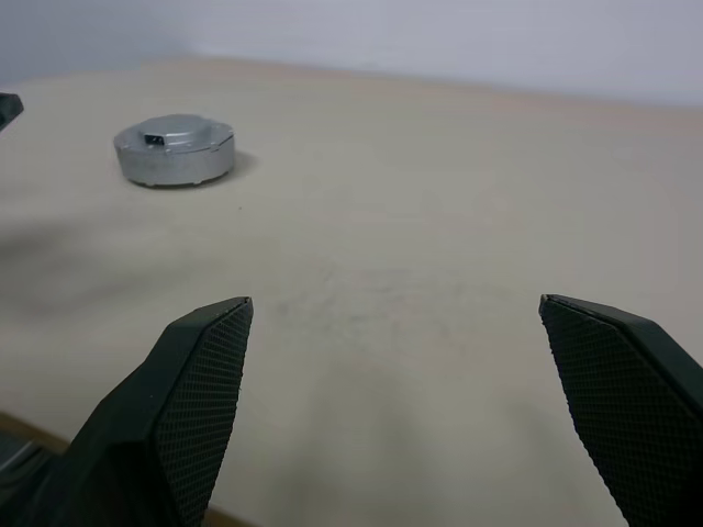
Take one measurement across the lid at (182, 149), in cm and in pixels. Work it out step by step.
Physical span ≈ 8.7 cm
Opposite edges: (117, 153), (234, 147)
Span in the image = √((234 − 117)² + (153 − 147)²) = 117 px
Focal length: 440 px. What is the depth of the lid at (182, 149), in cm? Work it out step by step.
Depth = focal length × physical span / span in the image = 440 × 8.7 / 117 = 32.7 cm
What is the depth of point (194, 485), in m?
0.069
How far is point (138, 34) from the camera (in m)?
0.831
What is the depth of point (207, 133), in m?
0.347
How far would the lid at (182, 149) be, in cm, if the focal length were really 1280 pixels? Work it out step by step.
Depth = focal length × physical span / span in the image = 1280 × 8.7 / 117 = 95.2 cm
